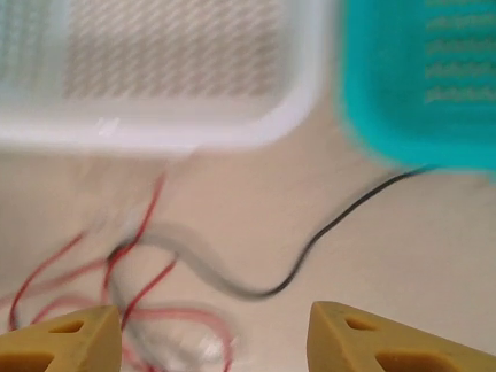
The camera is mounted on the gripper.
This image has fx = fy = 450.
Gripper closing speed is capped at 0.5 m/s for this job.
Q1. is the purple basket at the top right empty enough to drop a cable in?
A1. The container at the top right is teal, not purple, and only part of it is in view.

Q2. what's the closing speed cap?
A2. 0.5 m/s

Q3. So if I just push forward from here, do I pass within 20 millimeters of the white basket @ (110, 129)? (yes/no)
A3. no

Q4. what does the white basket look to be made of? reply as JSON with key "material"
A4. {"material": "plastic"}

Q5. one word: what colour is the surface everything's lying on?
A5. Beige

